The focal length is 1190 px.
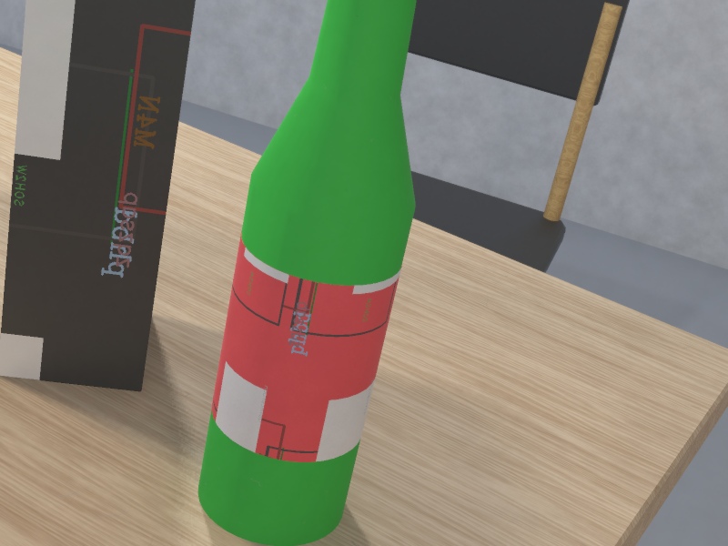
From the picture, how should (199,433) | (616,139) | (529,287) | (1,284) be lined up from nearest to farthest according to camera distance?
(199,433) → (1,284) → (529,287) → (616,139)

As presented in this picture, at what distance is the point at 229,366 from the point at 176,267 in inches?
8.69

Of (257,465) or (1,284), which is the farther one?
(1,284)

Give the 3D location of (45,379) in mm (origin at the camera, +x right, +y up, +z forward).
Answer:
(-141, -47, 526)

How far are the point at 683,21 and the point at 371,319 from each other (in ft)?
9.057

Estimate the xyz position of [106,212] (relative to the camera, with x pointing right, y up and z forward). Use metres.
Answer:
(-0.107, 0.025, 0.493)

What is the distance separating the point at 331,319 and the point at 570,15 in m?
1.515

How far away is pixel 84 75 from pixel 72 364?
0.133 metres

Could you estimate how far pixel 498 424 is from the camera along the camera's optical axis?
0.571 metres

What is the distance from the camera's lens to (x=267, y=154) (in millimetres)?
414

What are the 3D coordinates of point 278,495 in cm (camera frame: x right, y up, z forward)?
(-3.2, -8.4, 44.7)

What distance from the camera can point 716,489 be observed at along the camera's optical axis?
2.183 m

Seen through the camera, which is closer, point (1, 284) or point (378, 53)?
point (378, 53)

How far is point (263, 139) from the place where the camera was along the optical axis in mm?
3357

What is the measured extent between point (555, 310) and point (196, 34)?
9.478 feet

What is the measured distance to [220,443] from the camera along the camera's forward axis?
45.1cm

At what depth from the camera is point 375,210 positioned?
15.84 inches

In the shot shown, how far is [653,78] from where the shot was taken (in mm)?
3059

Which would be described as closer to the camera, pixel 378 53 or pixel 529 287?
pixel 378 53

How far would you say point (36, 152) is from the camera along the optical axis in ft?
1.568

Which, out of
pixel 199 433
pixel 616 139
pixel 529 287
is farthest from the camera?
pixel 616 139

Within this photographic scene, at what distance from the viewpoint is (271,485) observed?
445 millimetres
